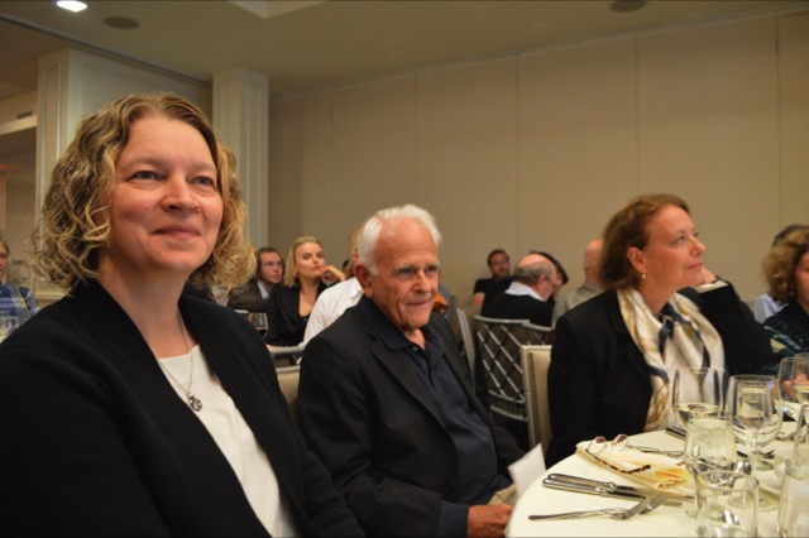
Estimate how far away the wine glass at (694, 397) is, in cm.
139.5
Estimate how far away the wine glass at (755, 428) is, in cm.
126.4
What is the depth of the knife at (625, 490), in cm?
124.0
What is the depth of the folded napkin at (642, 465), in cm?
129.7
